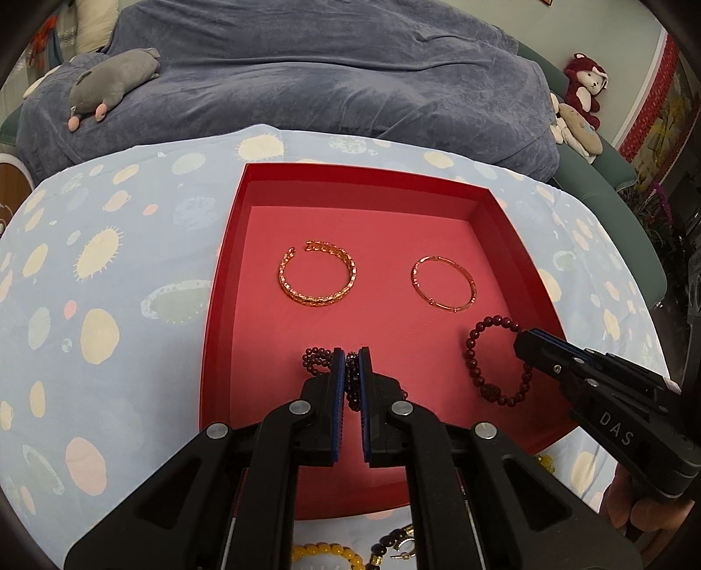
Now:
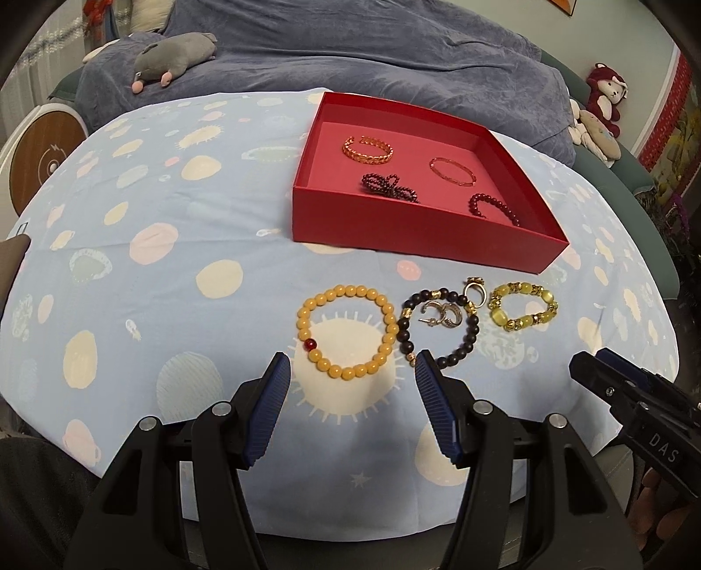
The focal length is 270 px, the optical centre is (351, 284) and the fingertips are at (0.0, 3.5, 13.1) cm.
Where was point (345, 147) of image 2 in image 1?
[283, 275]
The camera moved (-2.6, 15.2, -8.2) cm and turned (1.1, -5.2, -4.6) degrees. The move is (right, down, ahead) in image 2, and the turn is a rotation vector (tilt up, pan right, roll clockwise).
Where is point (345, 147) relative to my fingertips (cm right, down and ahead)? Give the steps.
Same point in image 1: (283, 275)
Lens distortion: too large to triangulate
Depth ~ 27.8 cm
Right of the camera ~ -0.6 cm
Down from the camera ~ -15.5 cm
From the fingertips = (right, down, depth) - fingertips = (-0.6, -15.5, 27.8) - (0.0, 3.5, 13.1) = (-0.6, -19.0, 14.7) cm
Between the fingers? no
